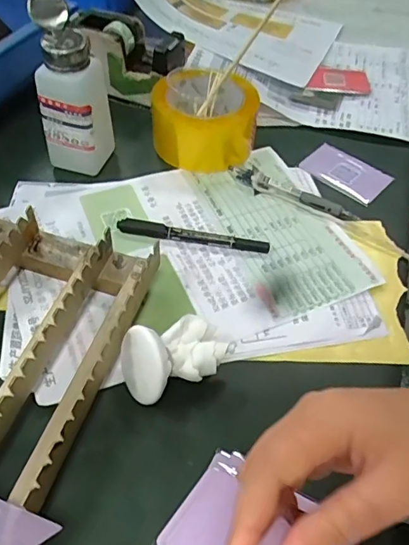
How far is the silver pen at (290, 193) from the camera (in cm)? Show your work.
Opposite edges: (232, 168), (347, 220)
Real size across the line of sight ~ 12.4 cm
Size in pixels = sqrt((347 - 232)**2 + (220 - 168)**2) = 126 px
Focal length ~ 490 px
Depth = focal length * real size / size in pixels = 490 * 12.4 / 126 = 48.2 cm
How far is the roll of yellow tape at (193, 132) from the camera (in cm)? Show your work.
Opposite edges: (150, 105), (260, 105)
Real size across the line of sight ~ 11.3 cm
Size in pixels = 260 - 150 = 110 px
Depth = focal length * real size / size in pixels = 490 * 11.3 / 110 = 50.3 cm
